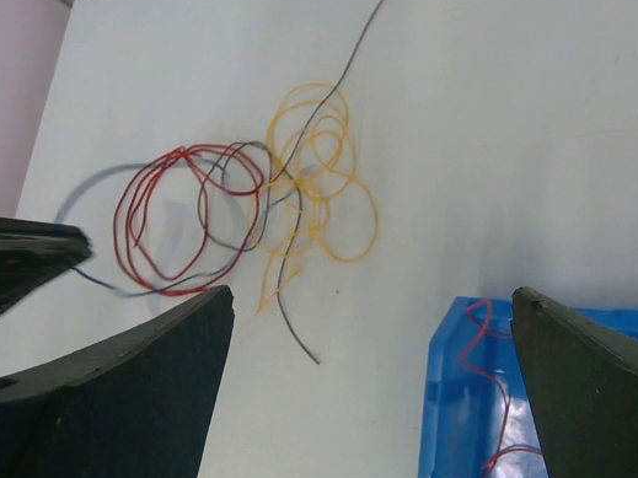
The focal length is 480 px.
Looking down the gripper's axis, the fingertips are behind the blue plastic bin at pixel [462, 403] by 43 millimetres.
Laterally, the blue plastic bin lies away from the gripper tips by 64 millimetres to the right.
